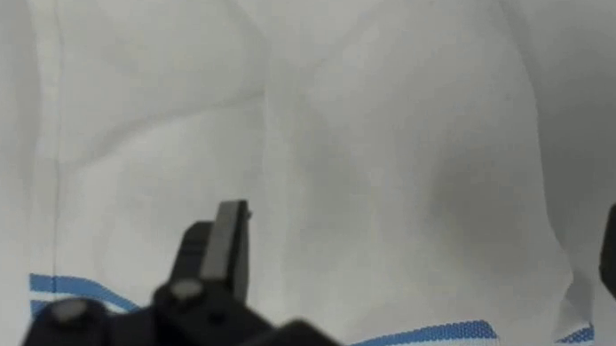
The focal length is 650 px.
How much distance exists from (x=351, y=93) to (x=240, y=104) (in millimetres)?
60

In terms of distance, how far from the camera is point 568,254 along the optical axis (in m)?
0.300

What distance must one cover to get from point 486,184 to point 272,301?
0.346 ft

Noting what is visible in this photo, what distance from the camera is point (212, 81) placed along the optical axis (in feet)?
0.833

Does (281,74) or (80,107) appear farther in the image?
(80,107)

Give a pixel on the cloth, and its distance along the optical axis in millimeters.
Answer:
(389, 124), 221 millimeters

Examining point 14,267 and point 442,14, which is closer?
point 442,14

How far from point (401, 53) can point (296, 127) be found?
0.157 feet

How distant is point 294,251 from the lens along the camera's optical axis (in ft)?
0.866

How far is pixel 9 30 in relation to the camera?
0.978 ft

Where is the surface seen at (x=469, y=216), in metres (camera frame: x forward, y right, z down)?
(0.225, 0.055, 0.015)

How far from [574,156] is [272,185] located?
134mm

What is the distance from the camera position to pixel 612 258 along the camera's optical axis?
0.524 feet

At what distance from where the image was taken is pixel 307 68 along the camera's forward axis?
22.8 centimetres

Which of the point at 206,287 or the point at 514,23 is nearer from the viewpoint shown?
the point at 206,287

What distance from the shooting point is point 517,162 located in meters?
0.217

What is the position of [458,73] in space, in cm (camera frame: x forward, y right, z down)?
(21.3, 4.9, -3.3)

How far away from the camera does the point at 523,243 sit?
0.741 feet
